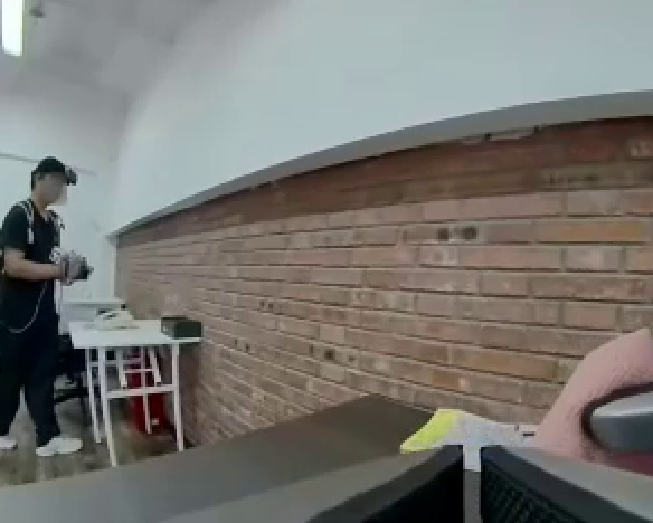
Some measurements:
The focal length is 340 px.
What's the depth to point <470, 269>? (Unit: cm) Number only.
72.6
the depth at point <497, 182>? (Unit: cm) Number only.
69.1
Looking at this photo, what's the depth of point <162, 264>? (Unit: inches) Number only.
101.2
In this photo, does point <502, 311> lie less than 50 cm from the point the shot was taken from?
no
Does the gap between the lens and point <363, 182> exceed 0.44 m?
yes
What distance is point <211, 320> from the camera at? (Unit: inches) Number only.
70.9
